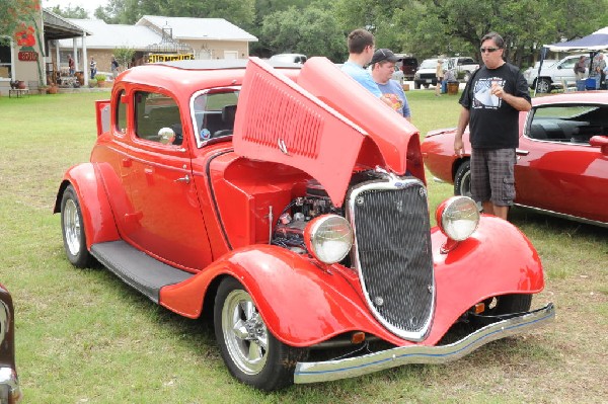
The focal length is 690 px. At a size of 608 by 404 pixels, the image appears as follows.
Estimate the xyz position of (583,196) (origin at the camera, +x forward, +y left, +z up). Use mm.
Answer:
(6266, -2550, 46)

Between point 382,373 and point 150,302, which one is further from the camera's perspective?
point 150,302

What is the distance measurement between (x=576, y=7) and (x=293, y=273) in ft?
110

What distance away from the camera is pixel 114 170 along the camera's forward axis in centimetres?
565

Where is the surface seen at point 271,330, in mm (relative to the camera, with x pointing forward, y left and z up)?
(3346, 161, -628)

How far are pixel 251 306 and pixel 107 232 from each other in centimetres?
239

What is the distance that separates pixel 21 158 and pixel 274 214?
30.0 feet

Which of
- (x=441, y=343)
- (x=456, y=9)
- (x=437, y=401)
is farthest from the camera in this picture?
(x=456, y=9)

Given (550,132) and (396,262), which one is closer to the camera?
(396,262)

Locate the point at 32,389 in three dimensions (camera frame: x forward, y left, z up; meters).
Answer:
(3.72, 1.47, -1.02)

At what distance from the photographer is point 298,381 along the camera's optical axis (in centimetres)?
326

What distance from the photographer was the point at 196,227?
4.66 m

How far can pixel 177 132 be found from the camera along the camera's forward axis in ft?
15.9

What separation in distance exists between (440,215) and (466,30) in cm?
2855

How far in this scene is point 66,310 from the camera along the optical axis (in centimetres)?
495

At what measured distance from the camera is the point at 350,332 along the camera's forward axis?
11.8 feet

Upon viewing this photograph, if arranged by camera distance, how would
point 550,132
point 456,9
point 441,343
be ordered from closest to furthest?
point 441,343 < point 550,132 < point 456,9

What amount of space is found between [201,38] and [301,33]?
34.3 ft

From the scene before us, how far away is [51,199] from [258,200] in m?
5.41

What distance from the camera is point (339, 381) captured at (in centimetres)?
373

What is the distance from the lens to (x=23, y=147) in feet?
44.3

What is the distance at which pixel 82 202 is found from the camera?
565cm

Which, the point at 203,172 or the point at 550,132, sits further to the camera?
the point at 550,132
